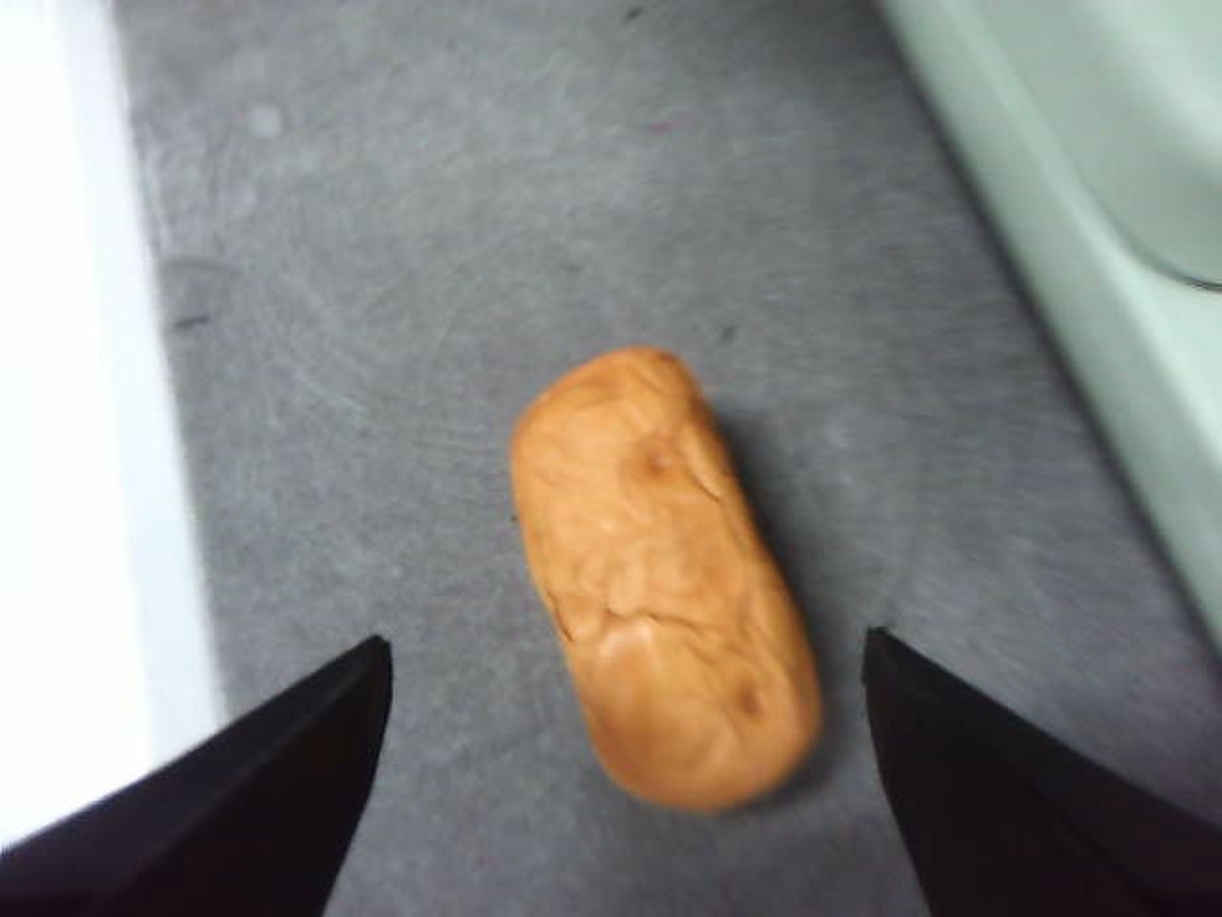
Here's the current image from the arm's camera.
object length the potato = 9.1 centimetres.
depth to the potato = 15.7 centimetres.
required jaw opening for the potato = 4.2 centimetres.
